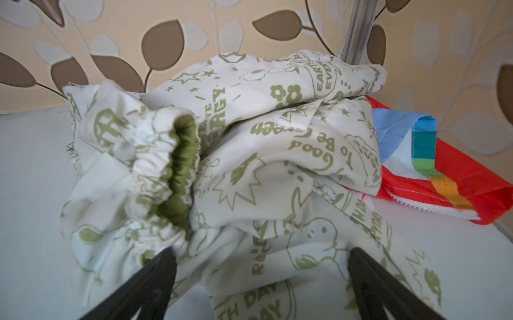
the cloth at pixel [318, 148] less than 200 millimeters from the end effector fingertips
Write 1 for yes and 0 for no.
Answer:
1
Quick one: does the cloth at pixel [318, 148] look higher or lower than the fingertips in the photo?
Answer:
higher
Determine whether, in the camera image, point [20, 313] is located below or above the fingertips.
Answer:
below
